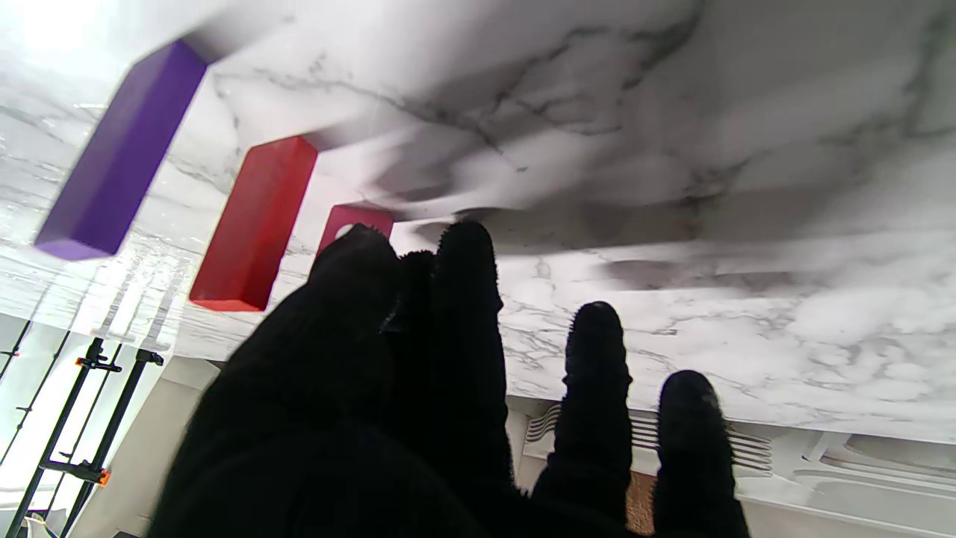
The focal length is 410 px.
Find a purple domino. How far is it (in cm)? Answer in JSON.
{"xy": [94, 210], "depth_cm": 6.5}
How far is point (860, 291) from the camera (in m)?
0.122
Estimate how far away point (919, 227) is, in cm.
9.0
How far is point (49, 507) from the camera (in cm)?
248.9
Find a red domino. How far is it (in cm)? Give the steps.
Pixel: (257, 221)
Endpoints: (223, 211), (290, 236)
Size in pixels = √((290 − 223)² + (236 − 211)²) = 72 px
Physical size ≈ 1.7 cm
Distance from the camera = focal length × physical size ÷ size in pixels = 410 × 1.7 ÷ 72 = 9.7 cm
